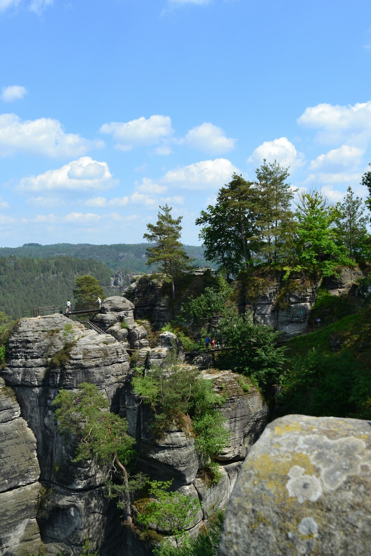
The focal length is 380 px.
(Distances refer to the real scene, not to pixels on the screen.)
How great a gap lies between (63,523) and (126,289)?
2551 cm

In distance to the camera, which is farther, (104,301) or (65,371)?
(104,301)

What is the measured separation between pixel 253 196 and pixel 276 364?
708 inches

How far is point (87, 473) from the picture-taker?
25.1 m

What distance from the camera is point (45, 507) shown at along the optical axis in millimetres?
26297

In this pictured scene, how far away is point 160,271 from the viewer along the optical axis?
44.1m

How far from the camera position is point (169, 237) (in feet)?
129

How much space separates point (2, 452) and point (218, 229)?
2781cm

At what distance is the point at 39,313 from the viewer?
3384cm

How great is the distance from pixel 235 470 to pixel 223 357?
8.45 metres

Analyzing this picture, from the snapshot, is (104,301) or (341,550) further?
(104,301)

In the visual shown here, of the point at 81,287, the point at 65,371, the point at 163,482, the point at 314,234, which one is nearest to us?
the point at 163,482

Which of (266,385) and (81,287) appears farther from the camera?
(81,287)

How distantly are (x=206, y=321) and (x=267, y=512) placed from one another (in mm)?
31101

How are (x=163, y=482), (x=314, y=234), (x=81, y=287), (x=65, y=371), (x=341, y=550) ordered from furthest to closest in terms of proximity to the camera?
(x=81, y=287), (x=314, y=234), (x=65, y=371), (x=163, y=482), (x=341, y=550)

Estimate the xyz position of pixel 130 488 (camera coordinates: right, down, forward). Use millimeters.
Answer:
(-3336, 12664, 22625)

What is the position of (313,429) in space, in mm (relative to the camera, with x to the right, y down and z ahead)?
(1580, 1864, 4637)

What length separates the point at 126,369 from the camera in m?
29.3

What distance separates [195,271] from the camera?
138 feet

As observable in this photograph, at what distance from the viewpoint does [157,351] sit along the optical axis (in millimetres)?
27359

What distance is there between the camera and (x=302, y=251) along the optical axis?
114 feet

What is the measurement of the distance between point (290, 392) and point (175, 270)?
18.2 meters

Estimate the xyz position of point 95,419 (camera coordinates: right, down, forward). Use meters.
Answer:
(-5.82, 9.18, 24.34)
